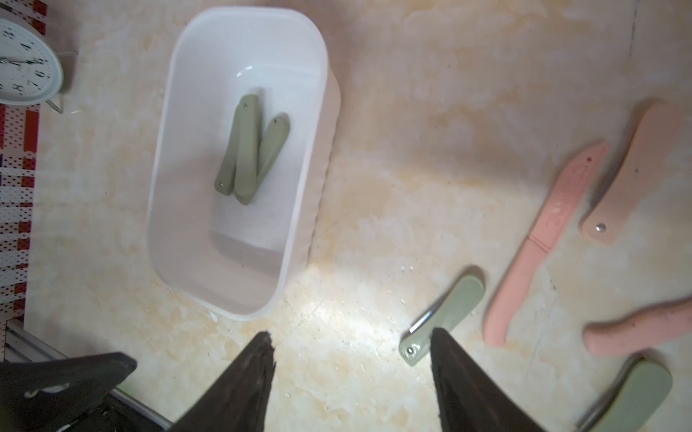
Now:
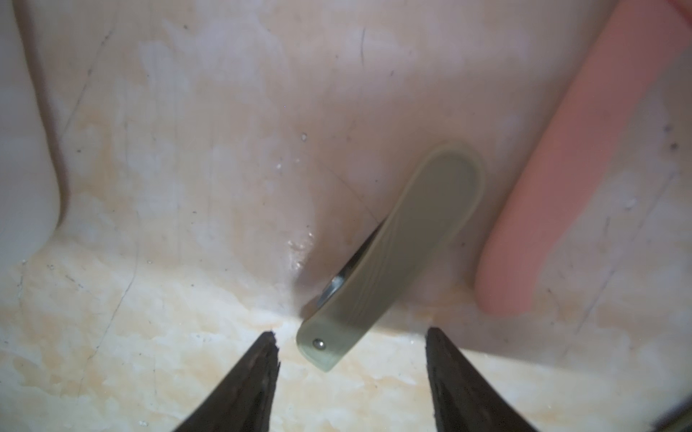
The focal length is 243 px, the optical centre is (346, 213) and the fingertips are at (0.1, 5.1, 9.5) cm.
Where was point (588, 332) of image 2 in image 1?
[535, 364]
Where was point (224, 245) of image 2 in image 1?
[370, 297]
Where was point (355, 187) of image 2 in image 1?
[434, 282]
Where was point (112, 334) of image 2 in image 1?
[294, 334]
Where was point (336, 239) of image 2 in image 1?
[422, 301]
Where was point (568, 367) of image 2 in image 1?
[528, 382]
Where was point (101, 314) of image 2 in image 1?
[293, 322]
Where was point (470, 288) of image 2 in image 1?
[481, 334]
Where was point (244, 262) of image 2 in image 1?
[378, 306]
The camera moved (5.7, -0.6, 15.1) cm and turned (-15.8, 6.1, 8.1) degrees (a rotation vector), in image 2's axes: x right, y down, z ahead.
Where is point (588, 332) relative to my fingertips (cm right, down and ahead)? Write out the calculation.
Match in image 1: (535, 364)
Lens distortion: small
With the camera's turn undone = (535, 364) rotated by (15.8, -6.1, -8.1) degrees = (492, 255)
Shift in x = 492 - 588 = -96 px
Pixels from centre = 492 - 346 = 146 px
Depth = (focal length * move right - pixels from centre * move ahead) / shift = (243 * 5.7 - 146 * 15.1) / (-96) = (1385.1 - 2204.6) / (-96) = -819.5 / (-96) = 8.5 cm
Right of the camera ~ 8.6 cm
Down from the camera ~ 3.9 cm
Offset = (right, down, depth) - fingertips = (8.6, 3.9, 8.5) - (0.1, 5.1, 9.5) = (8.5, -1.2, -1.0) cm
If I closed now, would that point be between the fingertips? no
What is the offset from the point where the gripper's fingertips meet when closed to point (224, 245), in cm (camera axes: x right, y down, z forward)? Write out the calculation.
Match in image 1: (370, 297)
Lens distortion: small
With the camera's turn undone = (370, 297) rotated by (15.8, -6.1, -8.1) degrees = (350, 225)
Shift in x = 350 - 224 = 126 px
Pixels from centre = 350 - 346 = 4 px
Depth = (focal length * move right - pixels from centre * move ahead) / shift = (243 * 5.7 - 4 * 15.1) / 126 = (1385.1 - 60.4) / 126 = 1324.7 / 126 = 10.5 cm
Right of the camera = (x - centre x) * depth / focal length = (224 - 346) * 10.5 / 243 = -5.3 cm
Down from the camera = (y - centre y) * depth / focal length = (245 - 213) * 10.5 / 243 = 1.4 cm
Offset = (right, down, depth) - fingertips = (-5.3, 1.4, 10.5) - (0.1, 5.1, 9.5) = (-5.4, -3.7, 1.0) cm
If I closed now, would that point be between the fingertips? no
